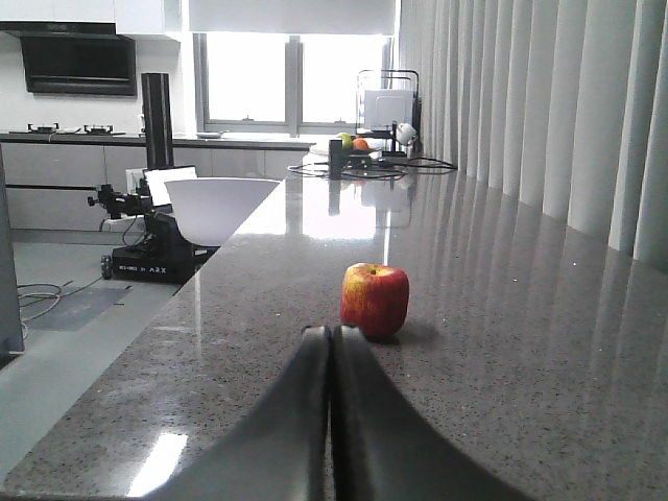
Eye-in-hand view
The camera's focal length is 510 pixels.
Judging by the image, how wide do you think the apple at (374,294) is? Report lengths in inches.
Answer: That'd be about 2.5 inches.
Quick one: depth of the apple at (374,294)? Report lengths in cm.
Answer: 48.5 centimeters from the camera.
